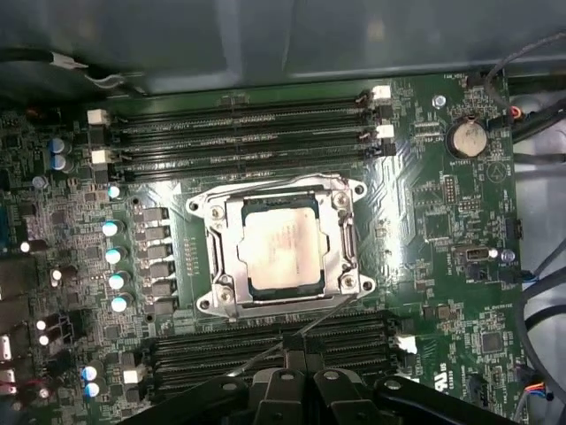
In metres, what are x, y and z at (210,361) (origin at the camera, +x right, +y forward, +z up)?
(-0.041, 0.200, -0.083)

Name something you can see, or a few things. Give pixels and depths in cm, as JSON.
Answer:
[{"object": "cpu", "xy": [281, 247], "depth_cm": 19.5}, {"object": "green motherboard", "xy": [425, 203], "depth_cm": 20.8}]

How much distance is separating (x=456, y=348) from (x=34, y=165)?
0.887 feet

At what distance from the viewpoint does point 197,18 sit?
13.0 cm

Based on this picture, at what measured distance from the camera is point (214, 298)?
19.8 cm

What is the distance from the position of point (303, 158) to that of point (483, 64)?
118 mm

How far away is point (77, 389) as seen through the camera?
0.655ft

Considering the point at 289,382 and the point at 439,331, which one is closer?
the point at 289,382

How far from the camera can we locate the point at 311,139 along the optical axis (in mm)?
201

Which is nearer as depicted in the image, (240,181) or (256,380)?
(256,380)

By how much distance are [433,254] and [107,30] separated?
0.200 m

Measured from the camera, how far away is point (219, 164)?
199mm

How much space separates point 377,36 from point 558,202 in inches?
6.81

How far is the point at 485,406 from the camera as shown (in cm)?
20.6

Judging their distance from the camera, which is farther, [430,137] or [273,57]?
[430,137]

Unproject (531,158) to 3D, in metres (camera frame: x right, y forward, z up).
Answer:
(0.164, 0.227, 0.039)

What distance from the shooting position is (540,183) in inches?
8.97

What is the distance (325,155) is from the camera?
20.2 cm
